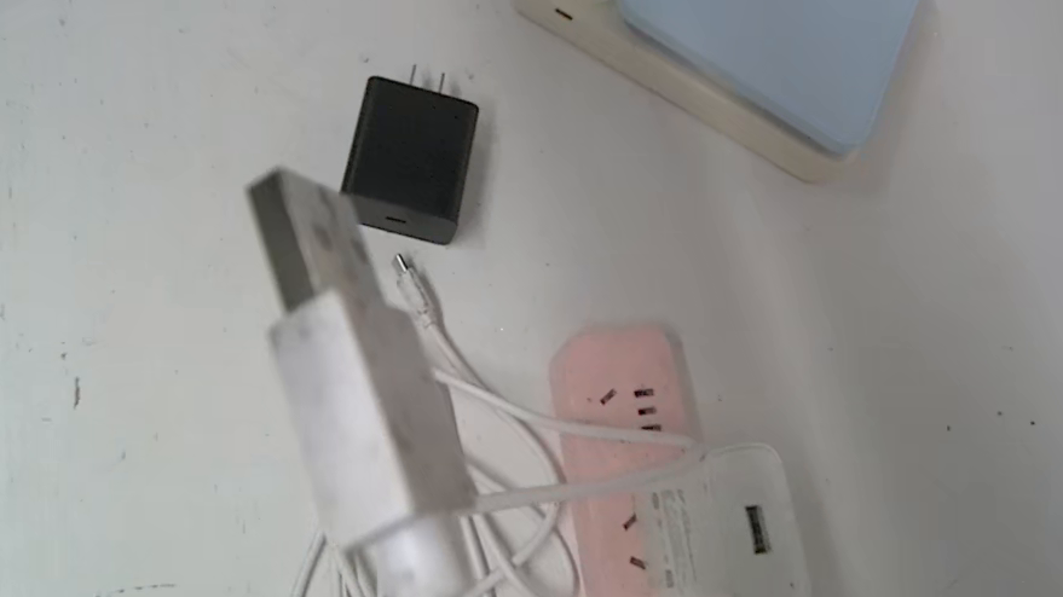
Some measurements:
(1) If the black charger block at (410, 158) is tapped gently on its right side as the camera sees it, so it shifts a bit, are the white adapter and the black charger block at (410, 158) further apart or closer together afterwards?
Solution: Further apart.
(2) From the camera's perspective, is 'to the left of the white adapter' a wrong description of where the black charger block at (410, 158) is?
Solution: No.
